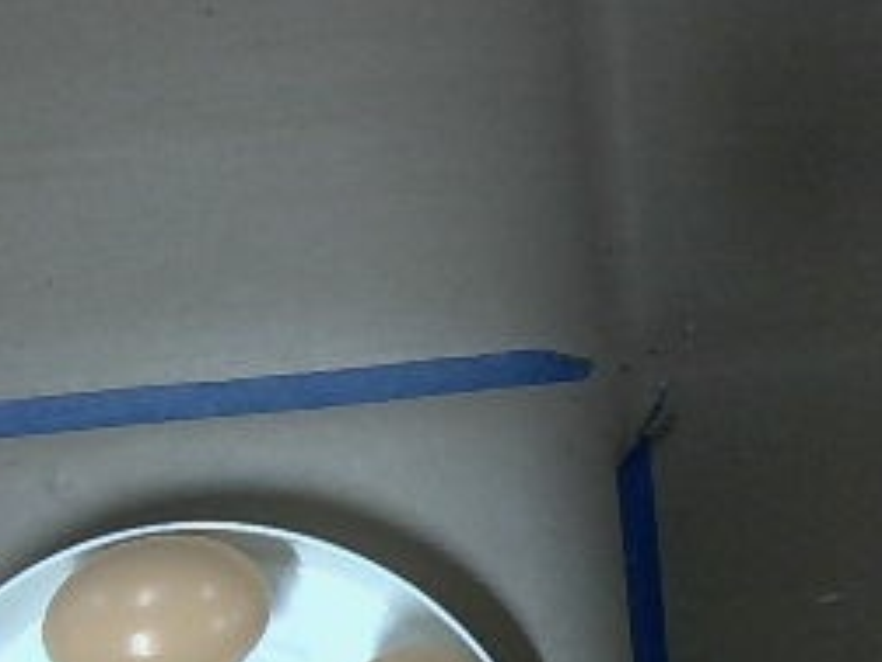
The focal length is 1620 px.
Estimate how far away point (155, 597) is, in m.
0.408
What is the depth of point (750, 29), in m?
0.418
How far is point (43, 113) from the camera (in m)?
0.418
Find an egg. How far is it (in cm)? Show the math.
Location: (166, 611)
Opposite edges: (47, 616), (267, 616)
Apparent size = 267 - 47 = 220 px
True size ≈ 5.6 cm
Distance from the camera = focal length × true size / apparent size = 1620 × 5.6 / 220 = 41.2 cm
